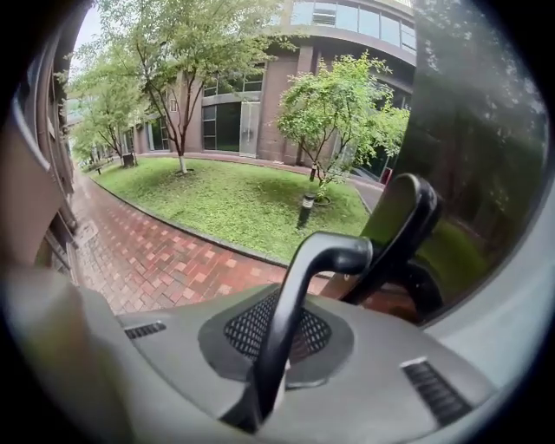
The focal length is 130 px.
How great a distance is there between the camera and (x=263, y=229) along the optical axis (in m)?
1.802

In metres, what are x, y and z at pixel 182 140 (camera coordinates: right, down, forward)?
(-2.708, -2.213, 2.809)

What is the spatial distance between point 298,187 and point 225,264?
2.575m

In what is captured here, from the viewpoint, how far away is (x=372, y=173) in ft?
16.494

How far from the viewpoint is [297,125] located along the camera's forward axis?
170.1 centimetres

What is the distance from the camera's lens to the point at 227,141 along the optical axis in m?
5.847

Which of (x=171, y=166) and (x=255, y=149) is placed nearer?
(x=171, y=166)

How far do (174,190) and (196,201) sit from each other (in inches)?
36.77

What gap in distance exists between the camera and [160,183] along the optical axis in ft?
8.788

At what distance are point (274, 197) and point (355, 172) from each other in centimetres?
480.9

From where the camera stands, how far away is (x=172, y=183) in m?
2.717

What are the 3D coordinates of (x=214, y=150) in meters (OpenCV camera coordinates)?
(-3.553, -3.772, 6.238)

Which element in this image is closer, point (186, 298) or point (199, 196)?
point (186, 298)

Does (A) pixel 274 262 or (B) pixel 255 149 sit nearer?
(A) pixel 274 262

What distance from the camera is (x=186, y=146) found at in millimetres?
6197

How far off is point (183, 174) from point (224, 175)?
130.3 cm

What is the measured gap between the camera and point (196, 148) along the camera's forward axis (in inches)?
243.87

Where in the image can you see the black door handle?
(329,252)
